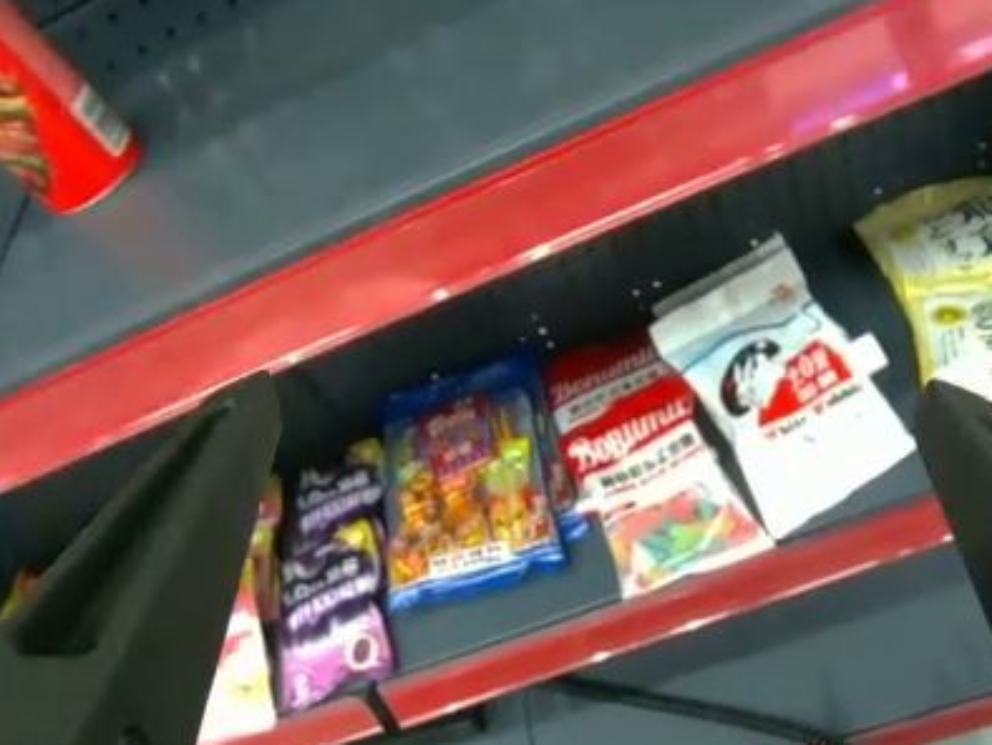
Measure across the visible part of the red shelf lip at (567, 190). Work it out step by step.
Physical size ≈ 3.8 cm
Endpoints: (550, 149), (587, 237)
Apparent size = √((587 − 550)² + (237 − 149)²) = 95 px
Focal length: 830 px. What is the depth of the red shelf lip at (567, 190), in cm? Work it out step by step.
Depth = focal length × physical size ÷ apparent size = 830 × 3.8 ÷ 95 = 33.2 cm
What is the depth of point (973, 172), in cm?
75.6
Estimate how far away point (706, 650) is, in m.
1.01
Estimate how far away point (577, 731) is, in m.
1.02
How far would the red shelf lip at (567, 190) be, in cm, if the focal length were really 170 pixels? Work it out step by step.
Depth = focal length × physical size ÷ apparent size = 170 × 3.8 ÷ 95 = 6.8 cm
